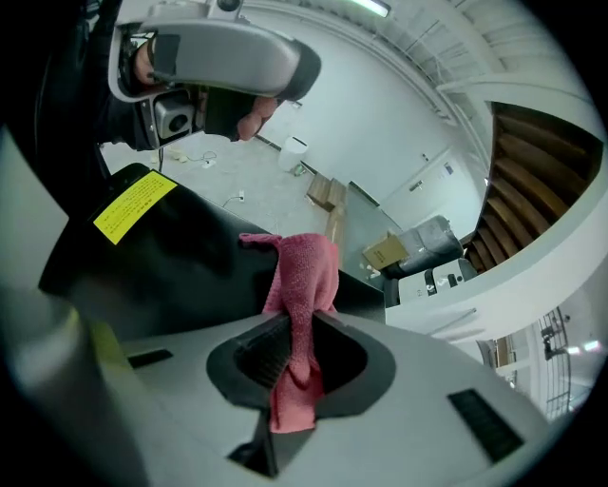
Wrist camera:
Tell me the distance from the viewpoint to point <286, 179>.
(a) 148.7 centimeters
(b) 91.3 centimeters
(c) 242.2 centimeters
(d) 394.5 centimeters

c

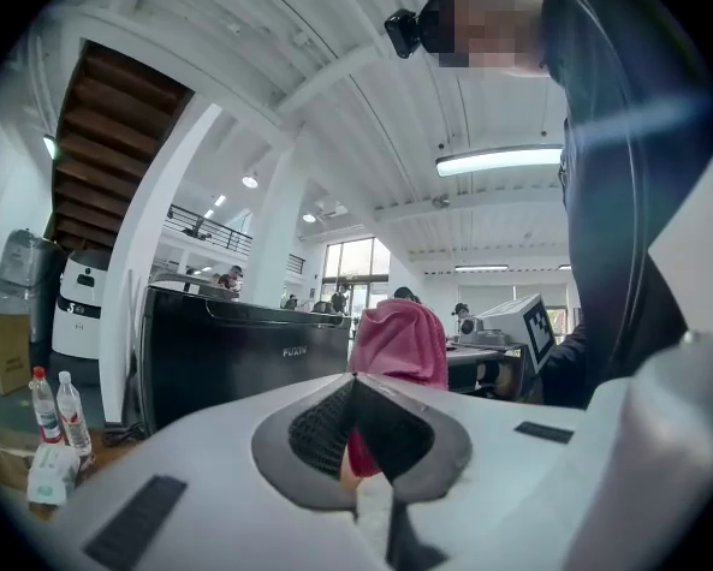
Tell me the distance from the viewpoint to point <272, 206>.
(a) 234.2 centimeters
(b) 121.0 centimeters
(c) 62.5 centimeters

b

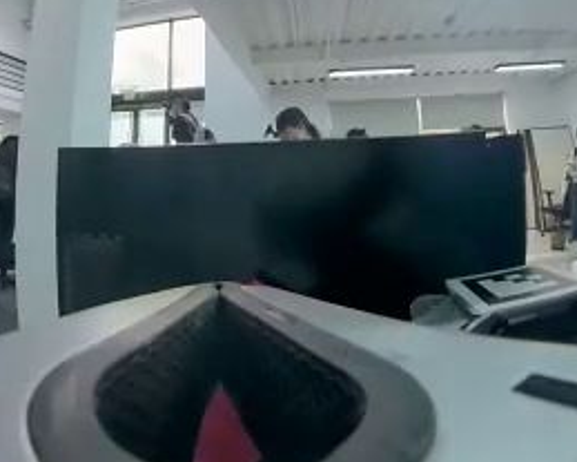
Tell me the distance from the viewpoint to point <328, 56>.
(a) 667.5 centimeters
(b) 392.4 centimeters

b

